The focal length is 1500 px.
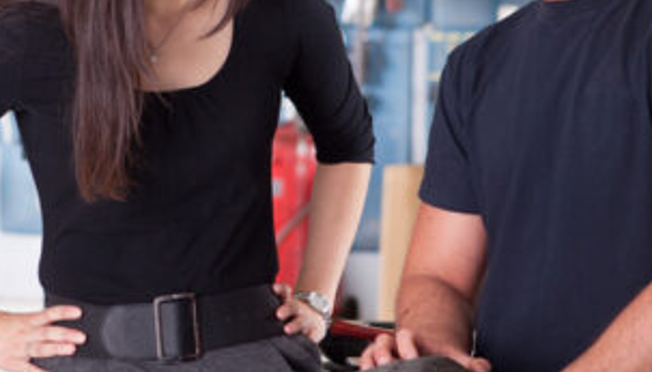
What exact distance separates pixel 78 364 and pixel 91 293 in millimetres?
98

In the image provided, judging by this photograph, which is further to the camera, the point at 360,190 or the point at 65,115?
the point at 360,190

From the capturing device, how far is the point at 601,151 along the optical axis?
158 centimetres

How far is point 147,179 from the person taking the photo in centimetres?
200

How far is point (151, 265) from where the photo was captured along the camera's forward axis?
201 cm

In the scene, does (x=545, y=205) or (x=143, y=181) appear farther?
(x=143, y=181)

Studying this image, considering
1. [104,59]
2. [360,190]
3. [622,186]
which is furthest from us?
[360,190]

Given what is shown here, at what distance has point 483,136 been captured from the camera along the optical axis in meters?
1.72

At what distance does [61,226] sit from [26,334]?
16cm

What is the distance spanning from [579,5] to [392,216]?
4762 millimetres

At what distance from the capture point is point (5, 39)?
2.00 metres

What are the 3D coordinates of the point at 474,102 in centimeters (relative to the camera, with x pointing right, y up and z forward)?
(17, 10, 176)

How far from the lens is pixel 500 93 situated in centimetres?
170

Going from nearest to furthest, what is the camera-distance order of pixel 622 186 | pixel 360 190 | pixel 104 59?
1. pixel 622 186
2. pixel 104 59
3. pixel 360 190

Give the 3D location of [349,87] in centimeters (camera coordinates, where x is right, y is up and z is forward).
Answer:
(4, 16, 236)

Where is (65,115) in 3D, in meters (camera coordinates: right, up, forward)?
(-0.35, 0.10, 2.01)

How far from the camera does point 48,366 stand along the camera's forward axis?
207 cm

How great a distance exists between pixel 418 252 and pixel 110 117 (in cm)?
43

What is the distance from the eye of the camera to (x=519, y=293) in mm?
1667

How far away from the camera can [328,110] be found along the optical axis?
2358 millimetres

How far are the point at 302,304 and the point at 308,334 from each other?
2.0 inches

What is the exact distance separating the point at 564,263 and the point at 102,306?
2.26ft

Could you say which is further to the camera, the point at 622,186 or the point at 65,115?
the point at 65,115
